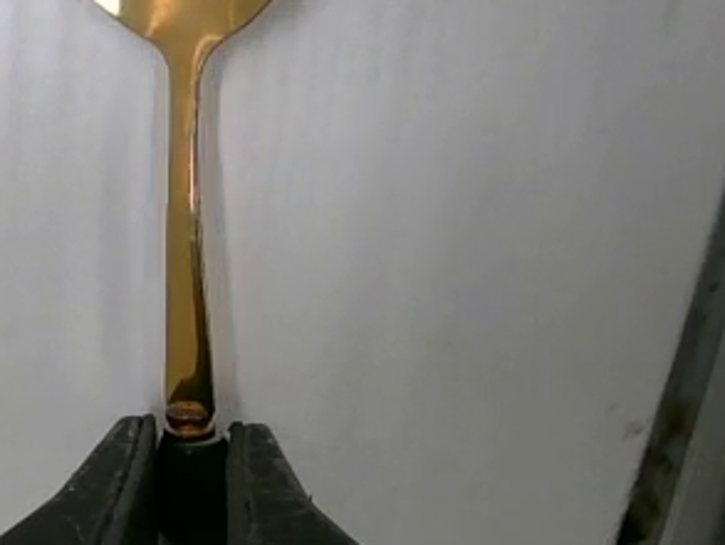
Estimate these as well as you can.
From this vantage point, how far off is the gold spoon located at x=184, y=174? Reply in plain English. From the lens, the gold spoon located at x=184, y=174 is about 138 mm away.
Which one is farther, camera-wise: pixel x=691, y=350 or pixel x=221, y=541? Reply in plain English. Comparing pixel x=221, y=541 and pixel x=691, y=350, the more distant object is pixel x=691, y=350.
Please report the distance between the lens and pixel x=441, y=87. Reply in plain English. In this image, the depth of pixel x=441, y=87 is roughly 142 mm.
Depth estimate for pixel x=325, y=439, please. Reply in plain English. The camera depth at pixel x=325, y=439 is 156 mm.
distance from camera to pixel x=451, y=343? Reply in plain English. In camera coordinates, pixel x=451, y=343 has a depth of 153 mm.
